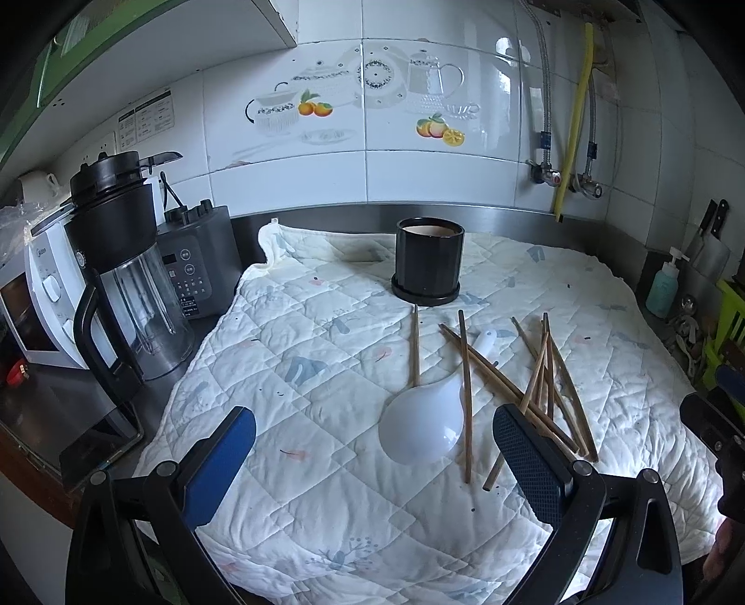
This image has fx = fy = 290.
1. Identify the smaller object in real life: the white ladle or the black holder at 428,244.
white ladle
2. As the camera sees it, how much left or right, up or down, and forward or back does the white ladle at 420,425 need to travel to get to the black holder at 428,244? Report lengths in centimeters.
right: 3.2, up: 20.0, forward: 12.6
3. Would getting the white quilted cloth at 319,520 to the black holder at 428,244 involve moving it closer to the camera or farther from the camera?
farther
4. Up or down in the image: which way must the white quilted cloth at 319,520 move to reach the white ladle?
up
